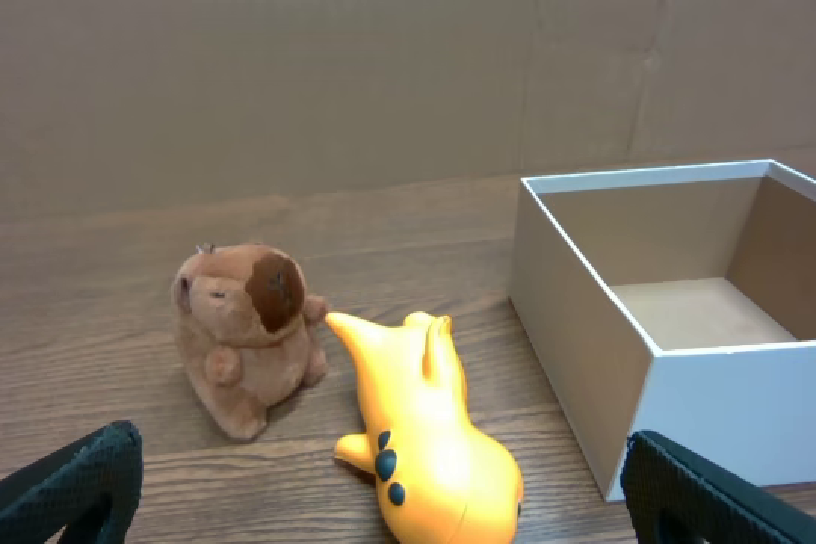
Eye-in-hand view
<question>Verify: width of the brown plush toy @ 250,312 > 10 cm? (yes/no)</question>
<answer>No.</answer>
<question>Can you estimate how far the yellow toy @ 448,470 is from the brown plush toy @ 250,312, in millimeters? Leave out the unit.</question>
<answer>128</answer>
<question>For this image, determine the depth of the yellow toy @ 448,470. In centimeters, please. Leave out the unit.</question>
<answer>20.1</answer>
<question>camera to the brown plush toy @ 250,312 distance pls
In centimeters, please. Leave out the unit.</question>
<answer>25.8</answer>
